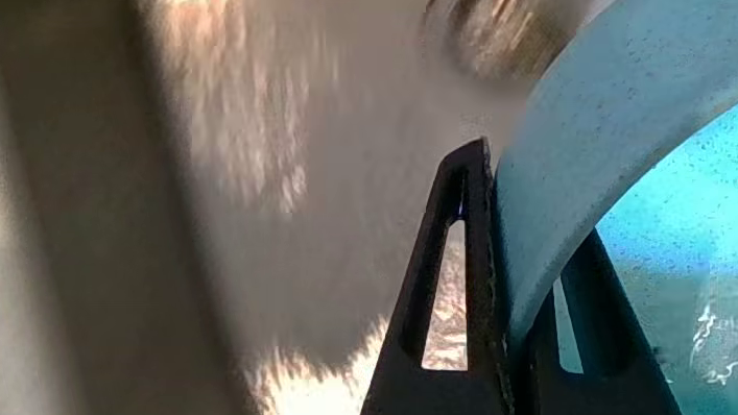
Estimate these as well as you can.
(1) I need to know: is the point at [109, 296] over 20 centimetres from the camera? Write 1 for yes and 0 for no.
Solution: 1
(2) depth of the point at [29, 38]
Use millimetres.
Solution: 288 millimetres.
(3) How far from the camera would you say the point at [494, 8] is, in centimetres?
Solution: 44.0 centimetres.
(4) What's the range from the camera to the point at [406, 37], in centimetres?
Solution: 43.7 centimetres.
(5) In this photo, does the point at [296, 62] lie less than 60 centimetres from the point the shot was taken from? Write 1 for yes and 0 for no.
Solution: 1
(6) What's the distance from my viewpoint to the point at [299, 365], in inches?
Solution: 16.2 inches.
